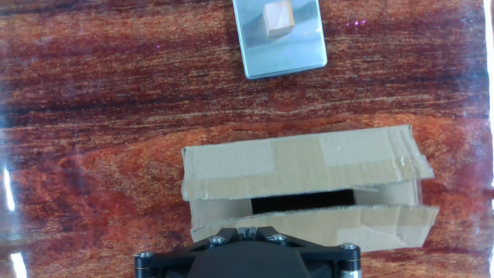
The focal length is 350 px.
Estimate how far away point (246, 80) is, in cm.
45.9
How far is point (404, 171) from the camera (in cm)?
29.1
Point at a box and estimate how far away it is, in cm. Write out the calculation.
Pixel: (279, 182)
Edges: (190, 207), (419, 185)
Span in the image = sqrt((419 - 190)^2 + (207 - 185)^2) = 230 px
Real span ≈ 21.1 cm
Depth = focal length * real span / span in the image = 350 * 21.1 / 230 = 32.1 cm
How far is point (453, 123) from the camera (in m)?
0.462
